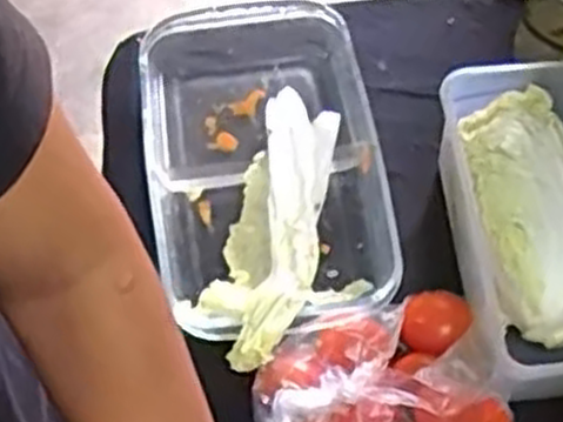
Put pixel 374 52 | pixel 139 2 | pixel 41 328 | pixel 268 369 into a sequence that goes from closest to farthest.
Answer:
1. pixel 41 328
2. pixel 268 369
3. pixel 374 52
4. pixel 139 2

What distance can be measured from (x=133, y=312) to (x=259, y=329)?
0.756ft

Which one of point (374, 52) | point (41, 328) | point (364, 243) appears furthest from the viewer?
point (374, 52)

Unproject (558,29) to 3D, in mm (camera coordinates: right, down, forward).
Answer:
(232, -151, 778)

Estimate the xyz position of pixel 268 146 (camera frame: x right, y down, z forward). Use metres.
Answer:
(-0.010, -0.050, 0.724)

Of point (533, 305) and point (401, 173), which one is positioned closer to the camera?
point (533, 305)

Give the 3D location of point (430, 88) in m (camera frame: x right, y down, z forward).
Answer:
(0.128, -0.105, 0.800)

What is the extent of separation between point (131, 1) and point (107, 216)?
1.458m

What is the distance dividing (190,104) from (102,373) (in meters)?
0.391

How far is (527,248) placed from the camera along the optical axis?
661 mm

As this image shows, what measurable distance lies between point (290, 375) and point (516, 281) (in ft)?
0.576

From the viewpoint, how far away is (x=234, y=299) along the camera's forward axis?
66.6 cm

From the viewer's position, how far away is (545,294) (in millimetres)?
660

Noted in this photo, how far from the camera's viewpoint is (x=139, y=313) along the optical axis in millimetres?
427

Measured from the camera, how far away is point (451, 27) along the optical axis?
0.838m

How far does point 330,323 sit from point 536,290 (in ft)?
0.487

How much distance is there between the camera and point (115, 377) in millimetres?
426

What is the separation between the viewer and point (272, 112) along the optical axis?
741 millimetres

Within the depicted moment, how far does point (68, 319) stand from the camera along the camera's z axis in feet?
1.364

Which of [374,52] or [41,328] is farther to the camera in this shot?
[374,52]

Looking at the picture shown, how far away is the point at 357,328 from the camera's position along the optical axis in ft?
2.179

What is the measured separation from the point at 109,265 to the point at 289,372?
0.261m

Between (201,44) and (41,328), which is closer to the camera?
(41,328)
